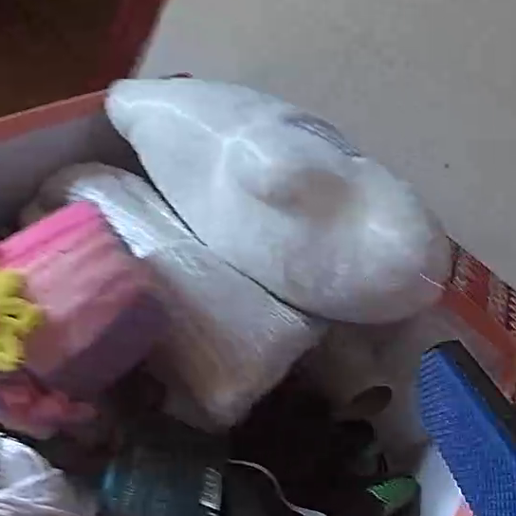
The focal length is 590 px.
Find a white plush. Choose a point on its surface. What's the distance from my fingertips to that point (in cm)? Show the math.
Where the fingertips would meet: at (174, 325), depth ~ 13.1 cm
White plush: at (259, 176), depth ~ 24.0 cm
Forward = object depth - fingertip depth = 24.0 - 13.1 = 10.9 cm
Right of the fingertips ~ 3.5 cm
Down from the fingertips ~ -3.3 cm
Straight-line distance = sqrt(forward**2 + right**2 + down**2) = sqrt(10.9**2 + 3.5**2 + (-3.3)**2) = 11.9 cm
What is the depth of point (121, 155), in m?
0.383
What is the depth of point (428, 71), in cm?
68.2
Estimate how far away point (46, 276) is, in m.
0.190
